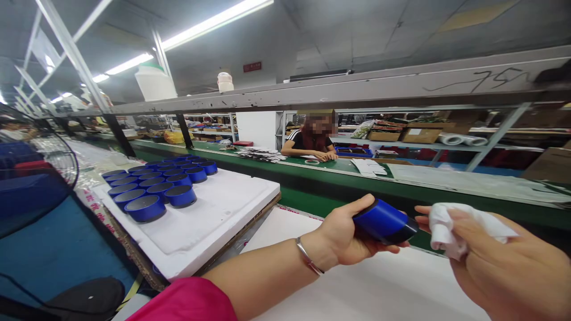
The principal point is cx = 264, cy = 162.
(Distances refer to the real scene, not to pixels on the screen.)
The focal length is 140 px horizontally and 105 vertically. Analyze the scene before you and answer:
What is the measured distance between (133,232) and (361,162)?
1.082 metres

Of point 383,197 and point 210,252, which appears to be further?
point 383,197

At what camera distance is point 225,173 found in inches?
21.06

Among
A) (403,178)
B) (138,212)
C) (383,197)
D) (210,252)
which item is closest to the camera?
(210,252)

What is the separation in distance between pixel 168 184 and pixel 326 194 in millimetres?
591

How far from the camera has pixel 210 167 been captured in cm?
50.9

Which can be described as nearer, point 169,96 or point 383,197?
point 383,197

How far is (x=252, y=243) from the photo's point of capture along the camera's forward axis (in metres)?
0.336

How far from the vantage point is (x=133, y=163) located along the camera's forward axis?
96.5cm

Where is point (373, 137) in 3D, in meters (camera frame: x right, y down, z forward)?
(1.308, -0.404, 1.694)

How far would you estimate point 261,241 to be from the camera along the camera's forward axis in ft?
1.116

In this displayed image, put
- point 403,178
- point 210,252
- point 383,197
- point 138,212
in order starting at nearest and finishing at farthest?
point 210,252 < point 138,212 < point 383,197 < point 403,178

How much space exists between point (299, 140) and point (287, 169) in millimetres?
486

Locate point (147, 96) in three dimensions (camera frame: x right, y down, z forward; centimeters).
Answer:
(-58.8, -44.1, 70.2)

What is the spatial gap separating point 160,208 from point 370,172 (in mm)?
904

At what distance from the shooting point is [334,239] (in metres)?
0.184

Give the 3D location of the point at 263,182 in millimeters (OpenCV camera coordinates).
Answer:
(-5, 88, 456)

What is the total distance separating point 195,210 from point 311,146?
1.046 m

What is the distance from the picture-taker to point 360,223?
0.190 m

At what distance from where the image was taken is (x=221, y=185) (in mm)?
431

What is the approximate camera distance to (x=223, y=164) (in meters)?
0.874

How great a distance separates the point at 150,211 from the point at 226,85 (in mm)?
787
